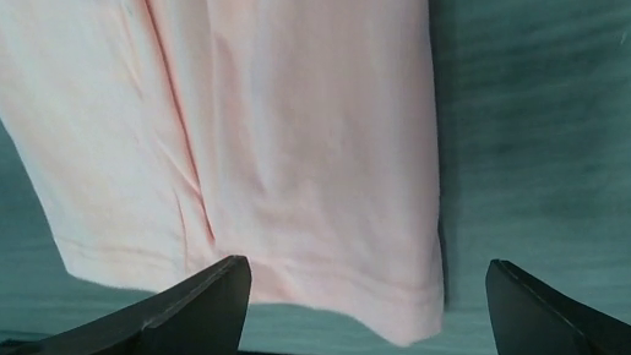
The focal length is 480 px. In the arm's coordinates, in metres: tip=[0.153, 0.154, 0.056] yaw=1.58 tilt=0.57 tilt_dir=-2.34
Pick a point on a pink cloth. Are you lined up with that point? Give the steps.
Pink cloth: pixel (210, 87)
Spot straight below the gripper: (411, 217)
Error right in the image ≈ -0.088 m
Error up in the image ≈ 0.040 m
Image right, in the arm's axes = (cos(yaw), sin(yaw)) = (cos(1.58), sin(1.58)) = (-0.009, 1.000)
Image up, in the arm's axes = (-sin(yaw), cos(yaw)) = (-1.000, -0.009)
Move = error right × image right + error up × image up = -0.088 × (-0.009, 1.000) + 0.040 × (-1.000, -0.009) = (-0.039, -0.088) m
Target = tip + move = (0.153, 0.154) + (-0.039, -0.088) = (0.114, 0.066) m
Distance to move = √((-0.039)² + (-0.088)²) = 0.096 m
Lined up (within 0.02 m)? 0.096 ≥ 0.02, so no
